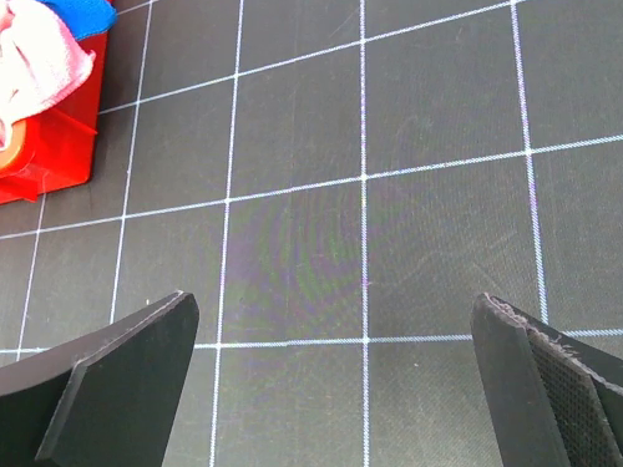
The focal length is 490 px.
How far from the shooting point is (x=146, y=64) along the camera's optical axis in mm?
459

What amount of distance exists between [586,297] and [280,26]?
30.2 cm

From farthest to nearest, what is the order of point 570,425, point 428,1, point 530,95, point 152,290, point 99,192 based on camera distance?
point 99,192, point 152,290, point 428,1, point 530,95, point 570,425

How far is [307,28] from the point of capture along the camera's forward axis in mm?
387

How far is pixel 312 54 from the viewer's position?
377 mm

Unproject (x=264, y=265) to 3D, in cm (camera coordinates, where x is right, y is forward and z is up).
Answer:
(-3.2, 34.5, -2.3)

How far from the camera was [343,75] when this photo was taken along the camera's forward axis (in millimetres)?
359

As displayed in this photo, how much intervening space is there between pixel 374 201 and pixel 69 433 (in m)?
0.258

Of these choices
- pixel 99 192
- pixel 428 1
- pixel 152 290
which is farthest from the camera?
pixel 99 192

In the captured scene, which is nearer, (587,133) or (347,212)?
(587,133)

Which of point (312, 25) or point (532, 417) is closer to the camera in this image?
point (532, 417)

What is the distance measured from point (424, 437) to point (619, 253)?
5.78 inches

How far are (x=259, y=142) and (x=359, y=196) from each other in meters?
0.097

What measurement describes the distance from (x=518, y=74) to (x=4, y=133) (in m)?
0.369

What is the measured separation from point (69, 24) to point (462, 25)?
12.16 inches

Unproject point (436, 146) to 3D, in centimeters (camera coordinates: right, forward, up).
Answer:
(8.1, 31.2, 5.6)

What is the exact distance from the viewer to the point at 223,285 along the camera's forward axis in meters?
0.355

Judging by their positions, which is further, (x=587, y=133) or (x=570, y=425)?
(x=587, y=133)

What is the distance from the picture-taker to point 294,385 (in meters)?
0.310

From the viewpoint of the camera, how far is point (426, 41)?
1.104ft

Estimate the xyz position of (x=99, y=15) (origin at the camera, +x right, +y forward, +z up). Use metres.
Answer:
(-0.175, 0.419, 0.180)

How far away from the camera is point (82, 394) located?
0.087 m

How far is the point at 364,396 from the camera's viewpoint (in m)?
0.289
